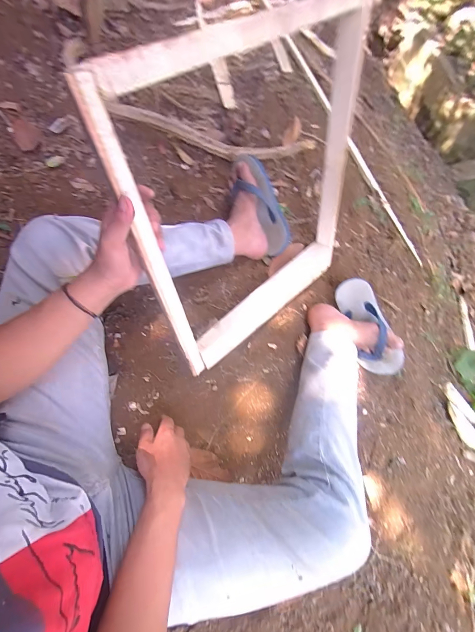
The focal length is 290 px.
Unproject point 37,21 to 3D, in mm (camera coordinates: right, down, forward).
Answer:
(-490, -710, 777)

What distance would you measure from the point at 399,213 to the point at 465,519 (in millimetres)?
1156

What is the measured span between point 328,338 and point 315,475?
278 mm

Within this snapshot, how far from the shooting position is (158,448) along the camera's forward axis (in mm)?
402

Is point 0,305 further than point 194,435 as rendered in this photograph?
No

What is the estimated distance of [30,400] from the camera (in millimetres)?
378

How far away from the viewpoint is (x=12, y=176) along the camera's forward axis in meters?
0.64

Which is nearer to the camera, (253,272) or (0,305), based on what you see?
(0,305)

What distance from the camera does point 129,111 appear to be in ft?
2.52

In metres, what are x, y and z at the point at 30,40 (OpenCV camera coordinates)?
(-0.502, -0.659, 0.764)

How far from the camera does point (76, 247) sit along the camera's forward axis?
44.6cm

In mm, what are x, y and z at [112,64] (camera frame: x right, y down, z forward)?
(-113, -224, 284)

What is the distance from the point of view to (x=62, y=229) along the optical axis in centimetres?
45.0

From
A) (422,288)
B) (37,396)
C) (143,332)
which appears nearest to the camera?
(37,396)

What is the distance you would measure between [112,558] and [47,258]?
41.6 cm

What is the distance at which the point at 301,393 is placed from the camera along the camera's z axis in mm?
521

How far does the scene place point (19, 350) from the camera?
34.5 cm

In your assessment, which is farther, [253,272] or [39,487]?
[253,272]

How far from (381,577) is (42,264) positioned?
859 mm

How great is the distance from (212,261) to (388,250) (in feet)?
2.38

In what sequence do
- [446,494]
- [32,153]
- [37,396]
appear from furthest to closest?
[446,494] → [32,153] → [37,396]

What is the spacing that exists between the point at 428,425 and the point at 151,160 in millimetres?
1141

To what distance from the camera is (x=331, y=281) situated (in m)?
0.77
